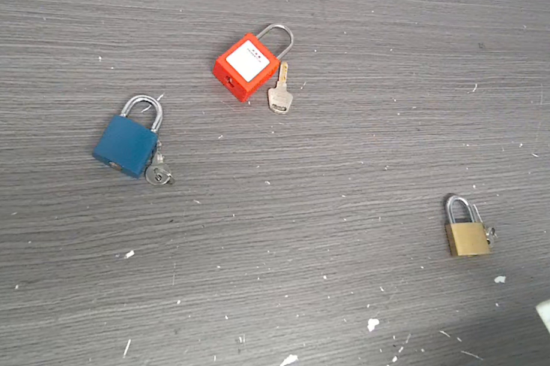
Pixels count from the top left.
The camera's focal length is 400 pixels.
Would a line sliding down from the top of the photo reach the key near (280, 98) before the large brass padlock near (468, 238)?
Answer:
yes
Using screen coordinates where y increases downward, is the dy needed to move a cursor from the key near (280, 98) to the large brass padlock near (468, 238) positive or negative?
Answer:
positive
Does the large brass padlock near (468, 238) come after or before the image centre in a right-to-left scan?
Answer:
before
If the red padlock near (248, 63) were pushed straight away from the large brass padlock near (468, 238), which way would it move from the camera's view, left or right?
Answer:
left
